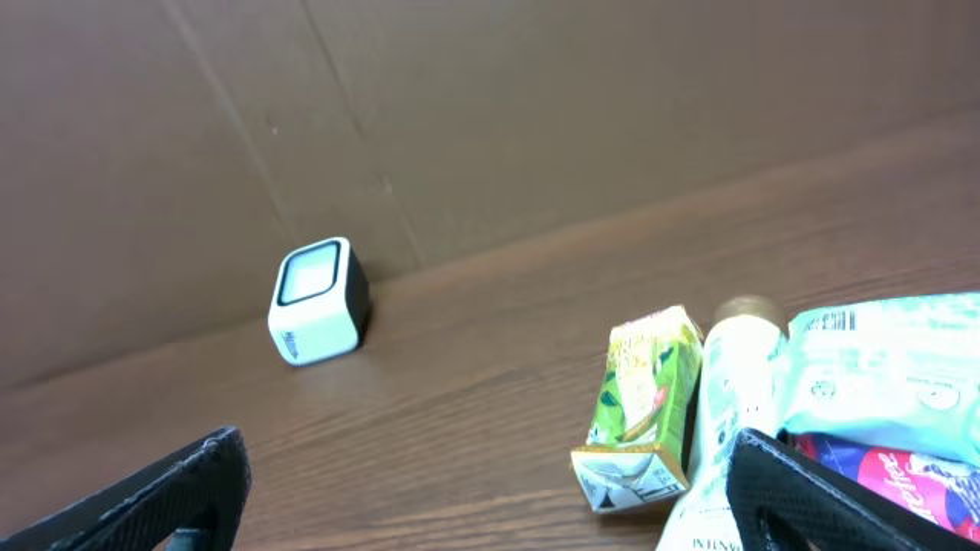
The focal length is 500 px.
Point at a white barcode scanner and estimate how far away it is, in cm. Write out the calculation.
Location: (322, 300)
Edge pixels: (269, 318), (367, 285)
Span in pixels = √((367 - 269)² + (318 - 285)²) = 103 px
Real span ≈ 11.2 cm
Depth = focal length · real span / span in pixels = 500 · 11.2 / 103 = 54.4 cm
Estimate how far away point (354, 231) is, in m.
0.64
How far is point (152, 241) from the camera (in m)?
0.67
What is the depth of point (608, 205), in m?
0.60
